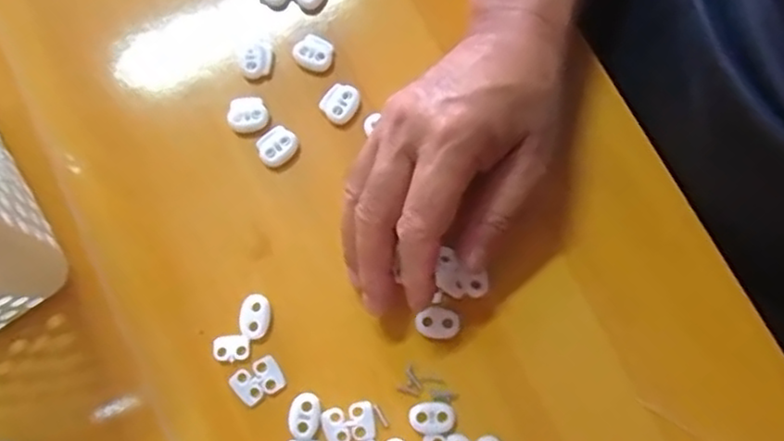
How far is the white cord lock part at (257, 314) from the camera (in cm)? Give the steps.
Opposite edges: (255, 293), (255, 340)
Physical span ≈ 2.5 cm
Apparent span = 340 − 293 = 47 px
Focal length ≈ 690 px
Distance from the camera = focal length × physical span ÷ apparent span = 690 × 2.5 ÷ 47 = 36.7 cm
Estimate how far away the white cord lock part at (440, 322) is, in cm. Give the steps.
Opposite edges: (414, 322), (460, 322)
Physical span ≈ 2.4 cm
Apparent span = 460 − 414 = 46 px
Distance from the camera = focal length × physical span ÷ apparent span = 690 × 2.4 ÷ 46 = 36.0 cm
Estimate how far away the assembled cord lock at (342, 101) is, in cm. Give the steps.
Opposite edges: (354, 87), (328, 120)
Physical span ≈ 2.3 cm
Apparent span = √((354 − 328)² + (120 − 87)²) = 42 px
Distance from the camera = focal length × physical span ÷ apparent span = 690 × 2.3 ÷ 42 = 37.8 cm
